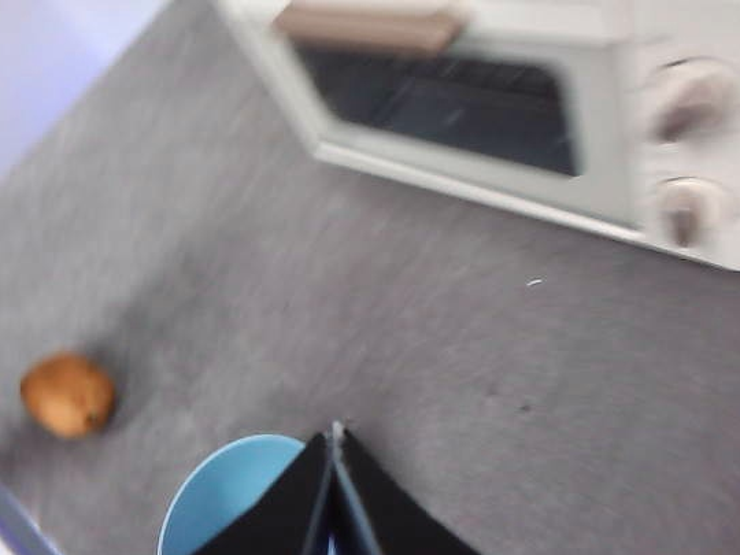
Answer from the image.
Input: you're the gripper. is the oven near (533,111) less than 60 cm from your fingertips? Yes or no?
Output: yes
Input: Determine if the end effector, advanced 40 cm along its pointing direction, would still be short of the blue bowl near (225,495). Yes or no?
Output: no
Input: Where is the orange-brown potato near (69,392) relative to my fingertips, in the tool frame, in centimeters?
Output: left by 21.2 cm, down by 15.3 cm, forward by 32.3 cm
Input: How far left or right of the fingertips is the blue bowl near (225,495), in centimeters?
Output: left by 7.3 cm
